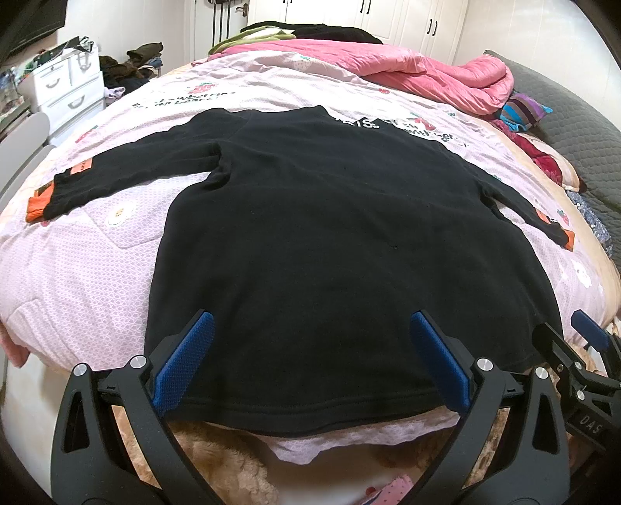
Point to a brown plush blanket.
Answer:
[217, 466]

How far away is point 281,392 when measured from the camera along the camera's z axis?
0.406 ft

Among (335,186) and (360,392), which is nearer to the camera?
(360,392)

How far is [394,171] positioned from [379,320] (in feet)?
0.70

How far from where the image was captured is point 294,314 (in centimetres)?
15.0

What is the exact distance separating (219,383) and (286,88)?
1.810 ft

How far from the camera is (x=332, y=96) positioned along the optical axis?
503mm

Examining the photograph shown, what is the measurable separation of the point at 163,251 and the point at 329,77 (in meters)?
0.77

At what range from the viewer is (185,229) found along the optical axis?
0.16 m

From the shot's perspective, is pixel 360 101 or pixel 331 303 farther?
pixel 360 101

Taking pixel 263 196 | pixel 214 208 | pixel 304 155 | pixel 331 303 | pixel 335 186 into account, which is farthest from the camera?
pixel 304 155

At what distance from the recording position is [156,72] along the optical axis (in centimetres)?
133.7

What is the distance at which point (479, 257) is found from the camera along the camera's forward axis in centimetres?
20.3

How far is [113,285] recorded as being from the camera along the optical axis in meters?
0.14

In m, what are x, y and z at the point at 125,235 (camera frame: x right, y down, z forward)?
(-0.169, -0.011, 0.170)

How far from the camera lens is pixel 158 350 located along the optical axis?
73mm

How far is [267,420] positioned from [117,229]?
20.7cm

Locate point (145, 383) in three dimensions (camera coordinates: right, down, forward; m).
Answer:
(-0.056, 0.046, 0.057)
